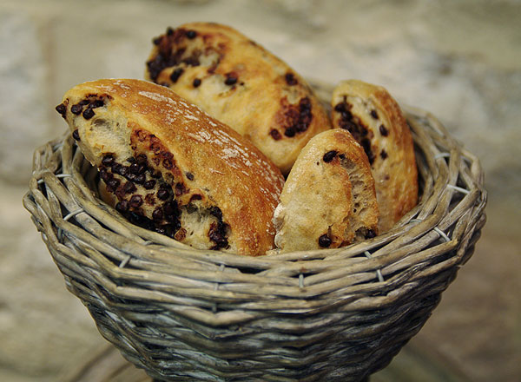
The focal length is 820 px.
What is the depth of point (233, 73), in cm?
48.8
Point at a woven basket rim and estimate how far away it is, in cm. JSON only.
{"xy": [292, 263], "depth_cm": 38.6}
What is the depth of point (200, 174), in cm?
41.3
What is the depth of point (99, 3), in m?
0.605
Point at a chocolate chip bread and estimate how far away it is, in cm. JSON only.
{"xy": [174, 165], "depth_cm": 41.0}
